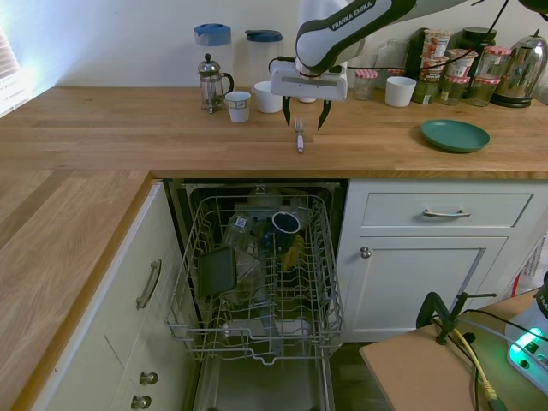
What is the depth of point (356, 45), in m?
0.693
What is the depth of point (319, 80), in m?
0.848
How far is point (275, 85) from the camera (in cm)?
87.2
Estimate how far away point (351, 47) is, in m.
0.684
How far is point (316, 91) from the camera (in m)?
0.868
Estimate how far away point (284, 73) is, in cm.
84.5
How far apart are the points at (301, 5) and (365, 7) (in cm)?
21.3
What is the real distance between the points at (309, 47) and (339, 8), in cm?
12.5
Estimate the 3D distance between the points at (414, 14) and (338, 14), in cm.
12.8
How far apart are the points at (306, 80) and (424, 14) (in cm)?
34.0
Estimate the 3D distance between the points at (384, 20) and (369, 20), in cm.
2.5
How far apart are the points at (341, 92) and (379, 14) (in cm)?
30.6
